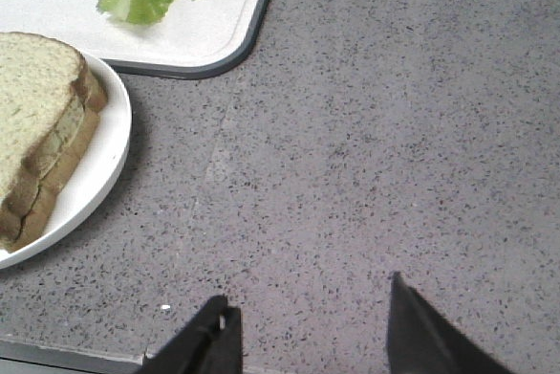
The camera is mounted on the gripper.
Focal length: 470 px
<question>To bring the lettuce seen at (140, 2) within the gripper's grasp, should the gripper travel toward the camera image's right side?</question>
<answer>no</answer>
<question>To push the bread seen at (52, 96) toward the lettuce seen at (140, 2), which side of the bread seen at (52, 96) does my hand go on, right or left, from the camera's view?</question>
<answer>left</answer>
<question>Would moving the gripper left in the camera's view bring it closer to the bread seen at (52, 96)?</question>
<answer>yes</answer>
